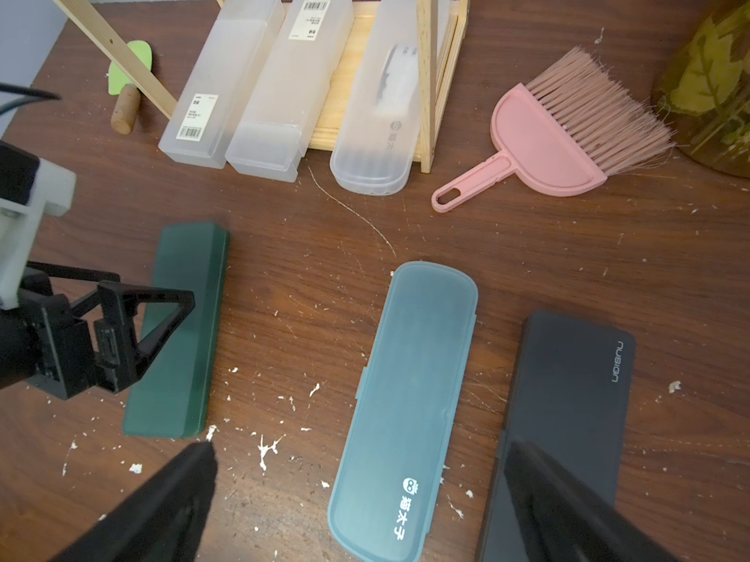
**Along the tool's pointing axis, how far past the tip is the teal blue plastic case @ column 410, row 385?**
Around 13.3 cm

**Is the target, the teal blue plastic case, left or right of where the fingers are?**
Right

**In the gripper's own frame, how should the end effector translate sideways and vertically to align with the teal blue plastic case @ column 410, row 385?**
5.2 cm right; 9.7 cm down

